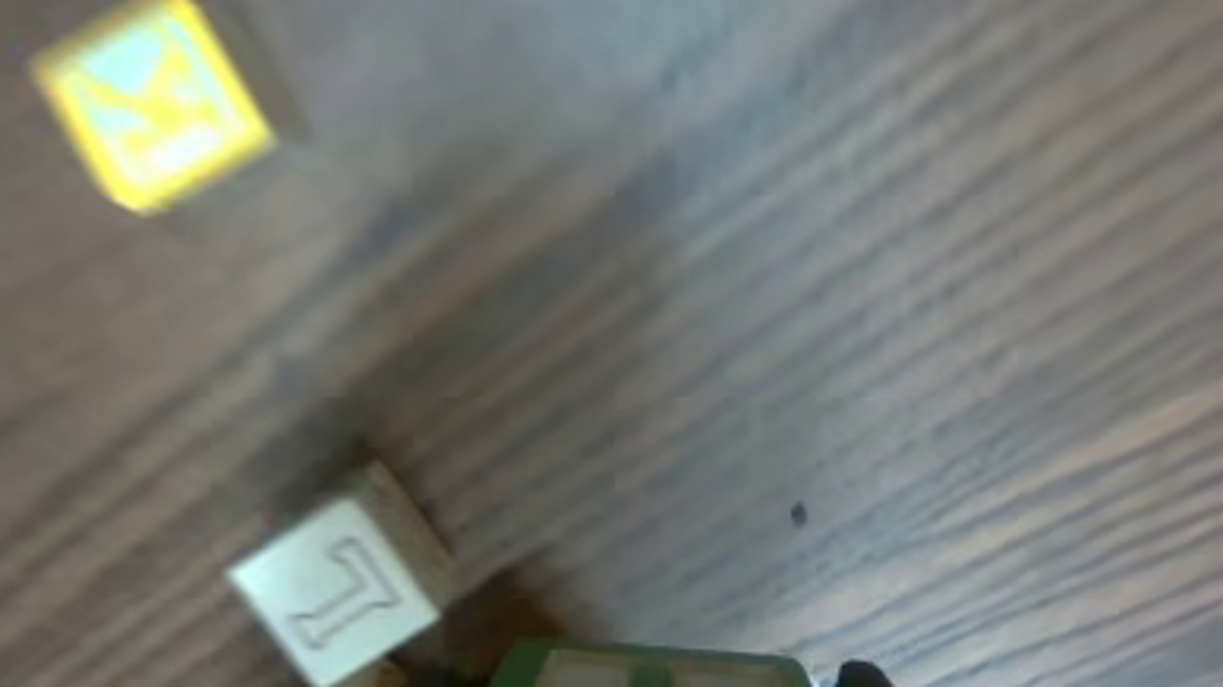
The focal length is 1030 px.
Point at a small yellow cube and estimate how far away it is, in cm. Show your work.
Pixel: (143, 86)
Opposite edges: (105, 20), (204, 185)
Apparent size = √((204 − 105)² + (185 − 20)²) = 192 px
Physical size ≈ 3.3 cm
Distance = focal length × physical size ÷ apparent size = 1030 × 3.3 ÷ 192 = 17.7 cm
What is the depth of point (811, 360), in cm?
22.5
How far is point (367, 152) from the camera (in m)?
0.213
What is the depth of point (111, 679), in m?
0.230
